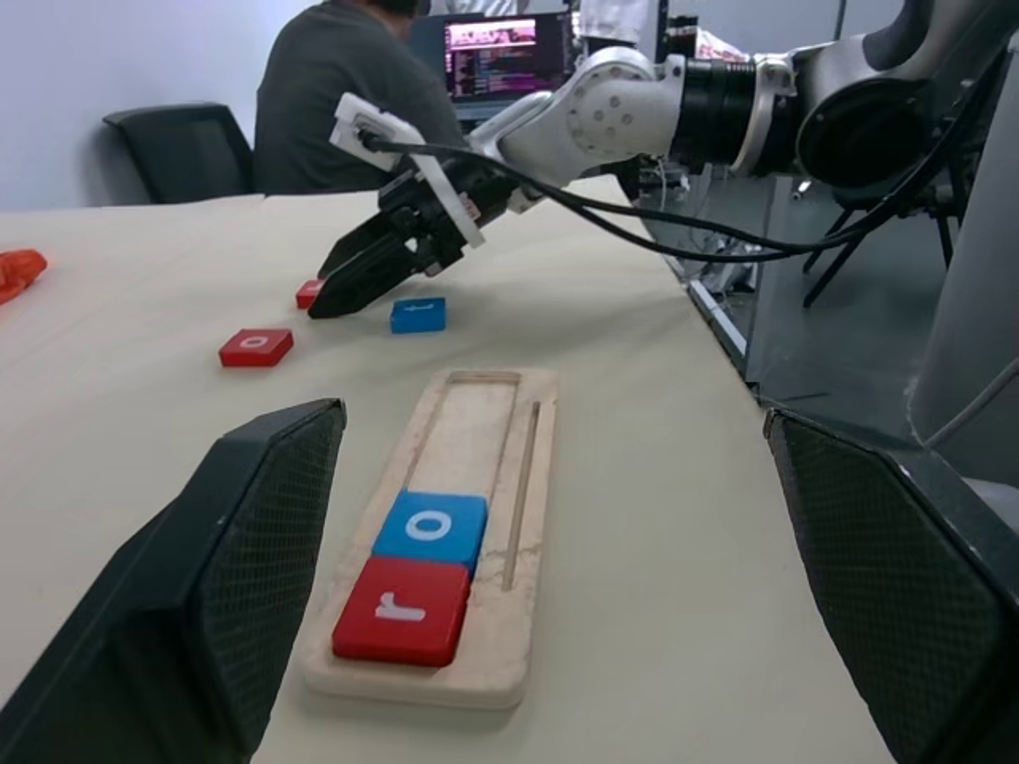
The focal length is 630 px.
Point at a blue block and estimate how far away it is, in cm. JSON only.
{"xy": [430, 526], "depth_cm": 18.9}
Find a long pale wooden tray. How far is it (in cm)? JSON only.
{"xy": [480, 433], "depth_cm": 24.5}
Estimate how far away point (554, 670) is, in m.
0.155
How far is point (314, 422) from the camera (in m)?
0.090
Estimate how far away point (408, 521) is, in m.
0.192
